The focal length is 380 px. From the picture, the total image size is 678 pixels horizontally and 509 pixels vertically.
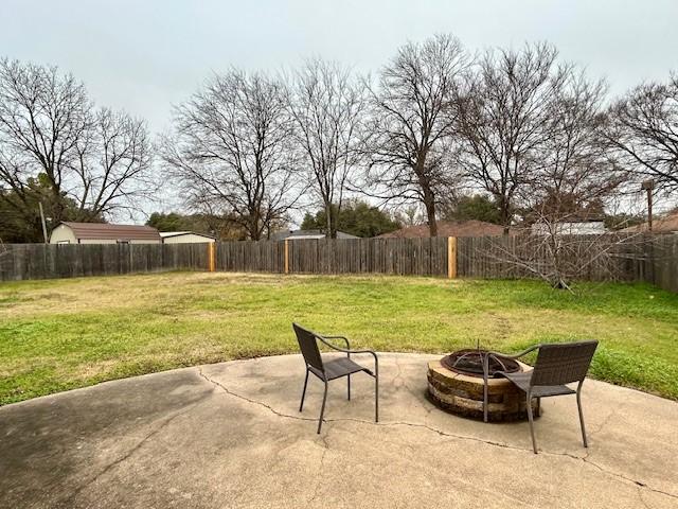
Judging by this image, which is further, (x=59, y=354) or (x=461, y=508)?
(x=59, y=354)

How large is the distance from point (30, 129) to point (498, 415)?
29209mm

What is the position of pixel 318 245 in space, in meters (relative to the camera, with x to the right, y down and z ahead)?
(-0.88, -0.38, 16.25)

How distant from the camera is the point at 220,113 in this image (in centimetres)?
2252

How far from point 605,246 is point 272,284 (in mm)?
9495

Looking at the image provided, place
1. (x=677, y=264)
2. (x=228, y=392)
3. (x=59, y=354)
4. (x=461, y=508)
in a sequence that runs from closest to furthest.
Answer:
(x=461, y=508) < (x=228, y=392) < (x=59, y=354) < (x=677, y=264)

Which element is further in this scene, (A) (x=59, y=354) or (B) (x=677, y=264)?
(B) (x=677, y=264)

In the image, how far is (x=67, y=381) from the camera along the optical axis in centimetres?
389

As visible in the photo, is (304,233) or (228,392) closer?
(228,392)

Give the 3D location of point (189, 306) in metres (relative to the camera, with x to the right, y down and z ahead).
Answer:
(-3.40, 1.19, 8.66)

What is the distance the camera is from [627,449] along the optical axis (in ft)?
8.06

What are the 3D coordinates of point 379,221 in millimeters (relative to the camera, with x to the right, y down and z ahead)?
(3757, -3074, 35125)

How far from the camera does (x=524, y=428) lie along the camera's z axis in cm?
273

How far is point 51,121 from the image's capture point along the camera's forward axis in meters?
23.0

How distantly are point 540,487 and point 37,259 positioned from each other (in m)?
20.3

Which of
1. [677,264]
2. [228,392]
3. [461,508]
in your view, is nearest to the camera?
[461,508]

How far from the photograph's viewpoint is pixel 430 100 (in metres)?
19.5

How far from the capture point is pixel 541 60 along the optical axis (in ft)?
55.2

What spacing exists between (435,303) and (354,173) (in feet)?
49.3

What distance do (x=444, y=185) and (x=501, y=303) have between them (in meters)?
11.1

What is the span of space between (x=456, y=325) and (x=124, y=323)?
5780 millimetres

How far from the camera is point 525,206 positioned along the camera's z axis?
16.2m

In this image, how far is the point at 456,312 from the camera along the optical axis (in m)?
7.50
